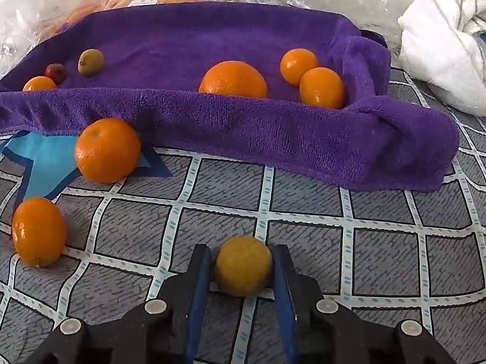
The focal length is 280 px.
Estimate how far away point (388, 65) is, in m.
0.18
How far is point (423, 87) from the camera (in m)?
0.23
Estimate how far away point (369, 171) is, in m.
0.14
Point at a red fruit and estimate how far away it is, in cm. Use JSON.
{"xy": [55, 71], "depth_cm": 22.1}
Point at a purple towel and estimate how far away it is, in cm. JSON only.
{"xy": [216, 127], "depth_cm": 15.2}
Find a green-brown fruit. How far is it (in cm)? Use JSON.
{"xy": [90, 61], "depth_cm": 21.9}
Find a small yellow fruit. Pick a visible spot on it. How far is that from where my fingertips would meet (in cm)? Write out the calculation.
Where the fingertips would meet: at (242, 260), depth: about 12.9 cm
Small yellow fruit: at (243, 271), depth: about 10.4 cm
Forward = object depth - fingertip depth = 10.4 - 12.9 = -2.5 cm
Right of the fingertips: about 0.0 cm
Down from the fingertips: about -0.3 cm
Distance = sqrt(forward^2 + right^2 + down^2) = sqrt((-2.5)^2 + 0.0^2 + (-0.3)^2) = 2.5 cm
